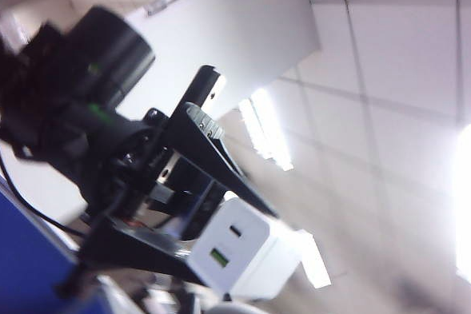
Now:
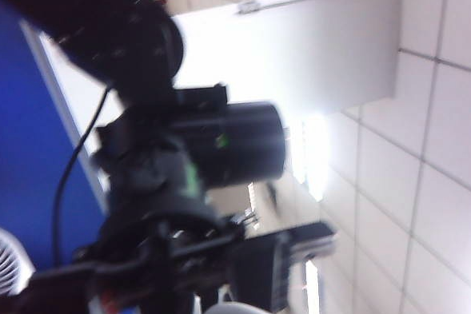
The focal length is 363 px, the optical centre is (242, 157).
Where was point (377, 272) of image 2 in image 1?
[362, 216]
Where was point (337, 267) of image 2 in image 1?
[326, 224]
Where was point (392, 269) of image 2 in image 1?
[373, 208]
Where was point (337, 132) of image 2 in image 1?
[284, 99]
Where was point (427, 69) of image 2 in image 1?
[341, 12]
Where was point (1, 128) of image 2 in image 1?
out of view
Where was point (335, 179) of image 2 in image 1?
[297, 143]
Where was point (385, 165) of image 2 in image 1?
[335, 115]
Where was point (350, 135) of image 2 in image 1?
[296, 98]
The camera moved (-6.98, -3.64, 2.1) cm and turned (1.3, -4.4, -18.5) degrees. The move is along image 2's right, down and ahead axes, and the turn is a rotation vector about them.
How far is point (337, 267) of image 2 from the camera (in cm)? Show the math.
Match in image 1: (326, 224)
Lens distortion: small
With the camera's turn undone = (326, 224) rotated by (-1.3, 4.4, 18.5) degrees = (328, 262)
Disparity in x = 328 - 337 = -9 px, too small to triangulate
Depth by eye ≈ 321.0 cm
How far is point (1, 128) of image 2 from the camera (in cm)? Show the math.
Match in image 1: out of view, so can't triangulate
Depth by eye ≈ 57.2 cm
